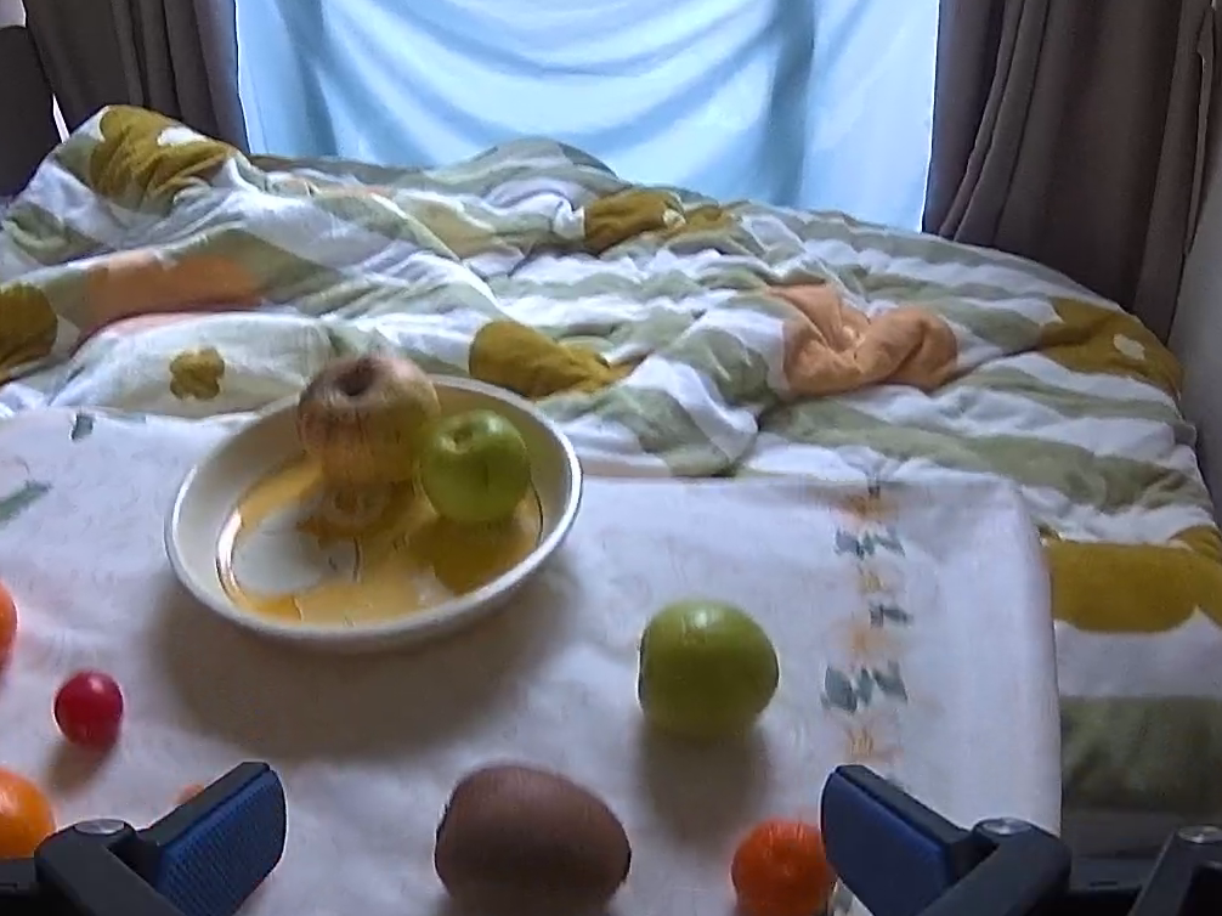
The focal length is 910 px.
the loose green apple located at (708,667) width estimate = 5.2 centimeters.
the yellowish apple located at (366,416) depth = 42.4 centimeters.
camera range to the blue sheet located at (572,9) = 138.3 centimeters.
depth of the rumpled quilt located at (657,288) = 105.4 centimeters.
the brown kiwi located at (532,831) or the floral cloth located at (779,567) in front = The brown kiwi.
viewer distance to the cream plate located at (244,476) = 46.2 centimeters.
